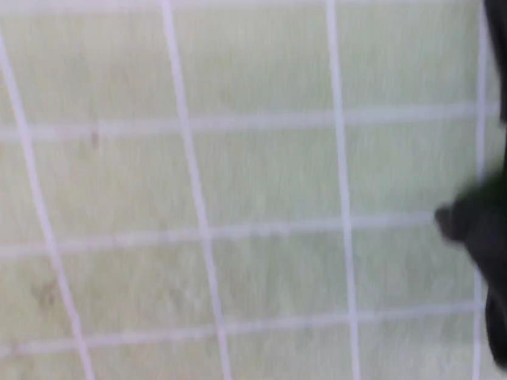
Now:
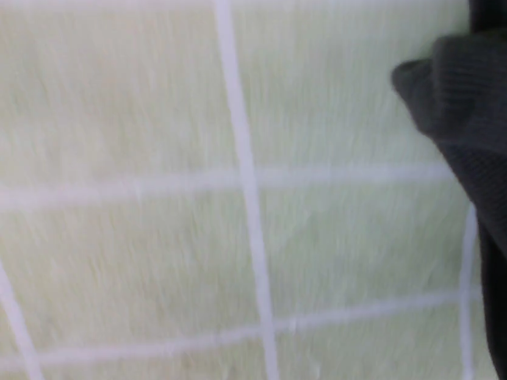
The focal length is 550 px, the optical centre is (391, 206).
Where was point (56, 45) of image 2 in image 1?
out of view
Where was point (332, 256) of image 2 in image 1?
out of view
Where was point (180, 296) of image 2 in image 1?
out of view
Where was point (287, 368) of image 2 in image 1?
out of view
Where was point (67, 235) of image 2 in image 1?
out of view
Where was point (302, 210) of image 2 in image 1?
out of view
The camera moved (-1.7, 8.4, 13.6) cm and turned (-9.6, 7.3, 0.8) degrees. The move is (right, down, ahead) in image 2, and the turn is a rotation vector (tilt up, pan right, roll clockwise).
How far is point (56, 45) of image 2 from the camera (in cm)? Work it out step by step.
Same point in image 1: out of view, so can't triangulate
Depth by eye ≈ 9.1 cm
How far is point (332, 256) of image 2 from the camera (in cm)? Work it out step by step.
Same point in image 1: out of view, so can't triangulate
Depth by eye ≈ 12.4 cm
